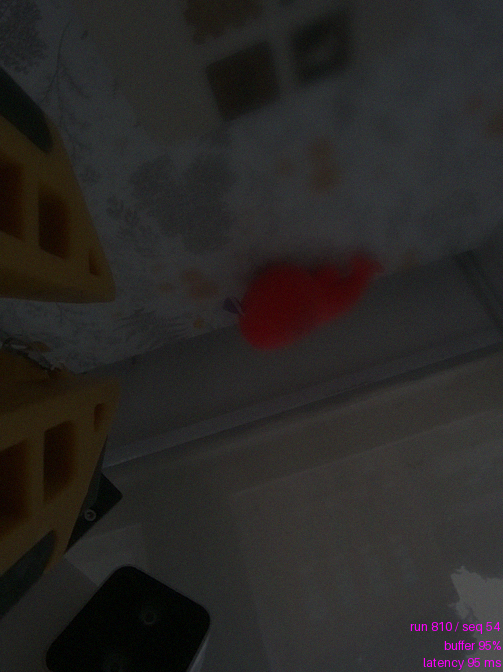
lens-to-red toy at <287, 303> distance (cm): 52.9
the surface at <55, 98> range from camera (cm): 30.3
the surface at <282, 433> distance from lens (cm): 72.7
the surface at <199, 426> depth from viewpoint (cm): 73.2
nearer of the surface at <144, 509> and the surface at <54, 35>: surface at <54, 35>
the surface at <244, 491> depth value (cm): 70.2
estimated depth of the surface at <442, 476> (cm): 66.0
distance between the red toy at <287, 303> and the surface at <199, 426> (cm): 32.1
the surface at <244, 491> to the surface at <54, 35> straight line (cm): 64.8
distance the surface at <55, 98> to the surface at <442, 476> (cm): 70.4
